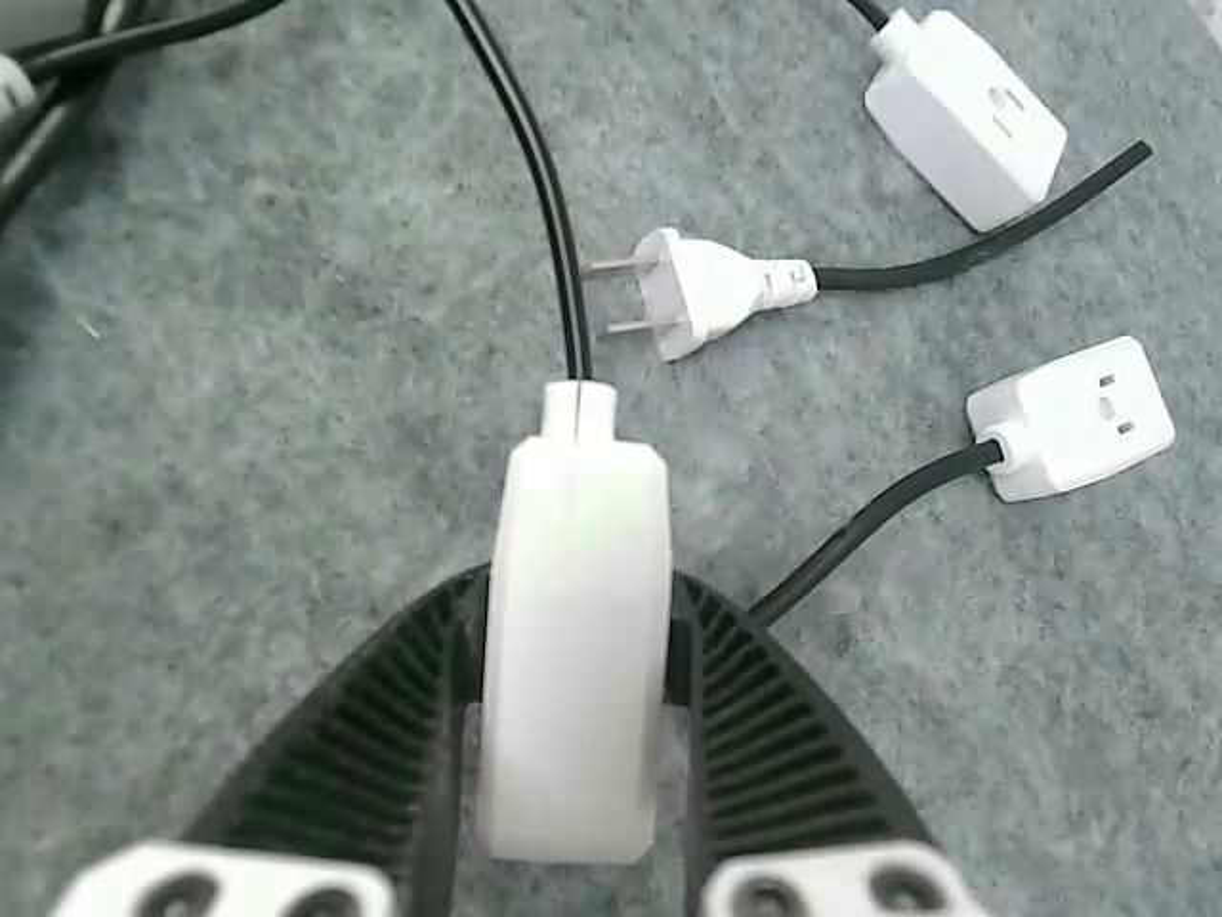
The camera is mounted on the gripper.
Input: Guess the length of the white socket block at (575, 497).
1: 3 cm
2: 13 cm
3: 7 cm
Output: 3
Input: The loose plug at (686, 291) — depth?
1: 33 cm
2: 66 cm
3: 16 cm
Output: 3
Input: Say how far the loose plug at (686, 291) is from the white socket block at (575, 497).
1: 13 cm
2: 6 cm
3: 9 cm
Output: 2
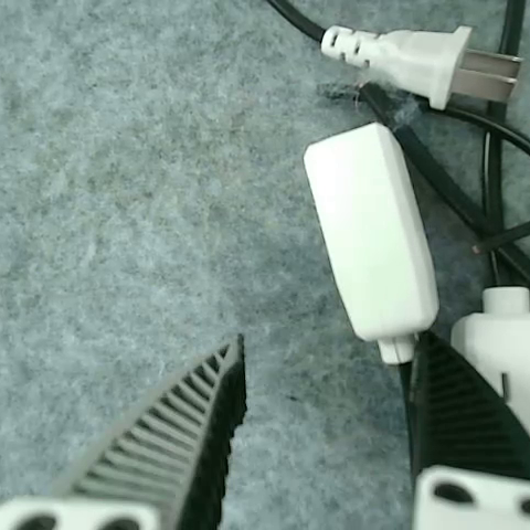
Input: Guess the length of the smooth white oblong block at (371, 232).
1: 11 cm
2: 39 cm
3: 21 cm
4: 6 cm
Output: 4
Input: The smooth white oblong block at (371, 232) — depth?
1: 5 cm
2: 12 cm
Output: 2
